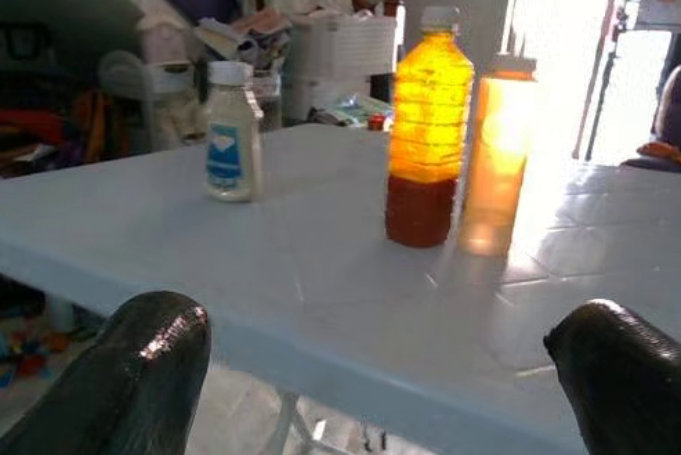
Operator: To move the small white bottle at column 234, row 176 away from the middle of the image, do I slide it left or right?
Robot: Left
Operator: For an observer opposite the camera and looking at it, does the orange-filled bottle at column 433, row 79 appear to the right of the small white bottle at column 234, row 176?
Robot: No
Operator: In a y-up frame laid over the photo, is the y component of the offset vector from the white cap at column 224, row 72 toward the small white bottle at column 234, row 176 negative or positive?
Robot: Negative
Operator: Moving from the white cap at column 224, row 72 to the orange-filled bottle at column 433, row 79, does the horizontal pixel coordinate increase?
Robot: Yes
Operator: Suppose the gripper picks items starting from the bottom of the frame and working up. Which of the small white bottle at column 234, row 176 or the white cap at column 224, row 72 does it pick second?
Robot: The white cap
